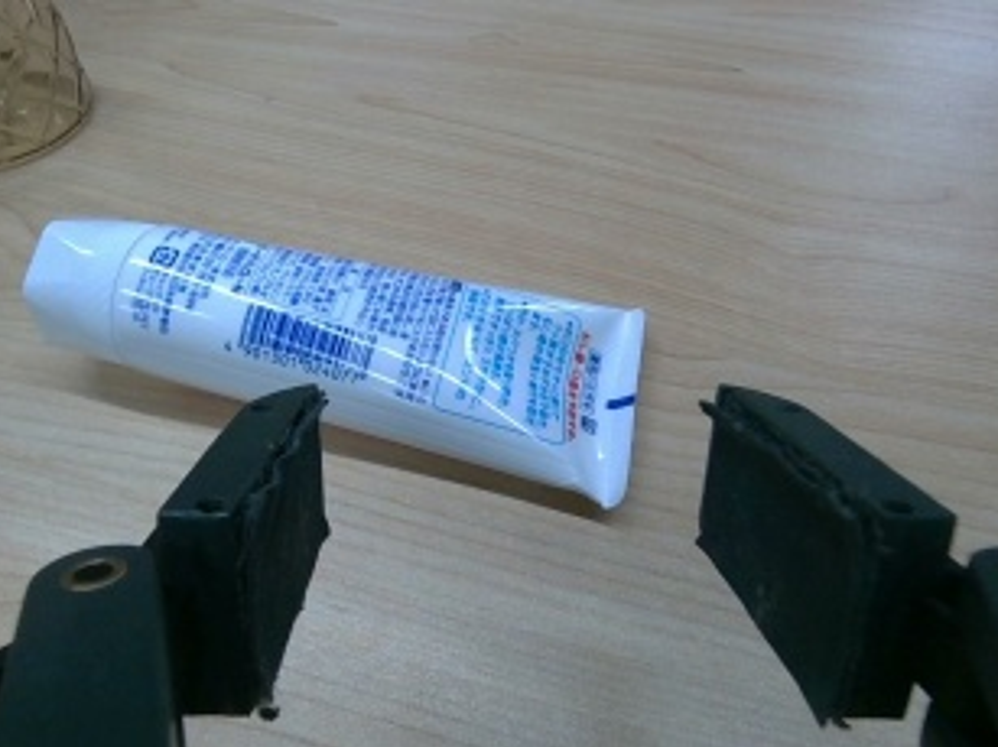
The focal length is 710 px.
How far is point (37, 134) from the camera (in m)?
0.261
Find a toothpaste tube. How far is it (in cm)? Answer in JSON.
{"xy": [336, 349], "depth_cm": 16.7}
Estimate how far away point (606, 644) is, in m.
0.150
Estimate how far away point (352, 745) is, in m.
0.140
